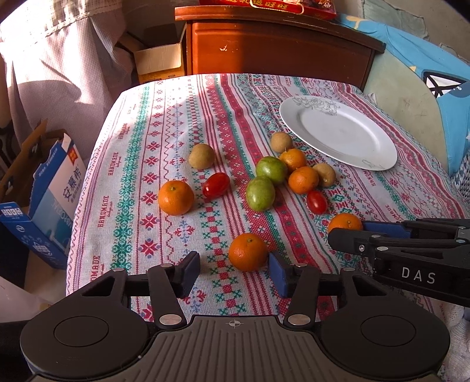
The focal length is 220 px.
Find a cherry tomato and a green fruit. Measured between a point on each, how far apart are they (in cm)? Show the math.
Cherry tomato: at (217, 183), depth ≈ 20.8 cm
Green fruit: at (260, 189), depth ≈ 19.6 cm
Difference across the image ≈ 4.0 cm
Depth difference = 20.8 − 19.6 = 1.2 cm
Total distance = √(difference across the image² + depth difference²) = √(4.0² + 1.2²) = 4.2 cm
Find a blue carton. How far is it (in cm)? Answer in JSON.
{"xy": [48, 191], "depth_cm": 32.6}
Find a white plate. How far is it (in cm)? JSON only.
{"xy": [335, 129], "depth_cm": 31.4}
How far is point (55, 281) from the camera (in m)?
0.423
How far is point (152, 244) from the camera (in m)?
0.177
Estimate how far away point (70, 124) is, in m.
0.414
